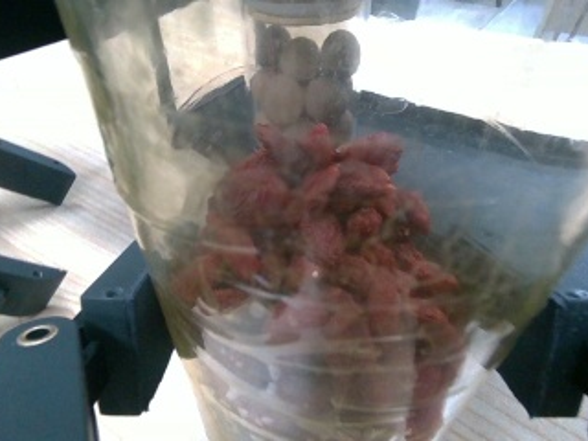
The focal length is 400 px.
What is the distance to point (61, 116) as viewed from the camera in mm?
298

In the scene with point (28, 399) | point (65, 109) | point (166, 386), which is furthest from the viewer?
point (65, 109)

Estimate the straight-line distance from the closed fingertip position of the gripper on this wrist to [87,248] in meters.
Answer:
0.132

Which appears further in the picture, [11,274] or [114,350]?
[11,274]

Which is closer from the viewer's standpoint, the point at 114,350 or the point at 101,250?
the point at 114,350

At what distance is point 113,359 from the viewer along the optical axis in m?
0.070

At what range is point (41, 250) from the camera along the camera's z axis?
190mm

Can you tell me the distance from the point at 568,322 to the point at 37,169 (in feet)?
0.744

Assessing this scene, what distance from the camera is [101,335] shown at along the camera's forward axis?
0.224ft

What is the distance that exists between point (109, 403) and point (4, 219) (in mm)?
182

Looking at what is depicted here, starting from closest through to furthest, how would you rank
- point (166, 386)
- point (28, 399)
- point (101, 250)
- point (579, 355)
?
point (28, 399), point (579, 355), point (166, 386), point (101, 250)

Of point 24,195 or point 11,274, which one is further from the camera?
point 24,195

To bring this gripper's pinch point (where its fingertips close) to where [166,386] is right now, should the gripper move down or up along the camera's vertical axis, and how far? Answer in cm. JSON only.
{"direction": "down", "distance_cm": 5.2}

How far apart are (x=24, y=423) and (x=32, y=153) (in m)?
0.196

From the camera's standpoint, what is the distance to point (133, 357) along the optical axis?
0.228 feet

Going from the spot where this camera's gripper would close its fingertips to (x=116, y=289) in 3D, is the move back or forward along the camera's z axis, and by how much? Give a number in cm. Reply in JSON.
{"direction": "back", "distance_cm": 4.3}

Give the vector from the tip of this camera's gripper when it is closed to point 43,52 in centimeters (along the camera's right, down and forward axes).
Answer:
(-27.1, -18.3, 30.0)

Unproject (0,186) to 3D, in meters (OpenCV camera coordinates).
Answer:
(-0.148, -0.017, 0.198)

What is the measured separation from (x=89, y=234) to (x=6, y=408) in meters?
0.165

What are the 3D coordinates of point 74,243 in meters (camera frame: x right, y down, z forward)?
(-0.107, 0.011, 0.193)

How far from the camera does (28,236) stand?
19.7 centimetres

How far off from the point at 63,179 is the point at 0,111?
0.155 meters

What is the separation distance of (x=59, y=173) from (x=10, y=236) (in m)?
0.039

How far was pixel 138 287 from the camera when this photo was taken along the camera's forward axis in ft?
0.231

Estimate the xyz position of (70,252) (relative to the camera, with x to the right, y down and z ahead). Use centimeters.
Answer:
(-10.6, 1.5, 18.8)

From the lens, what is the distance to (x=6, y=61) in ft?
1.284

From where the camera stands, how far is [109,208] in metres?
0.214
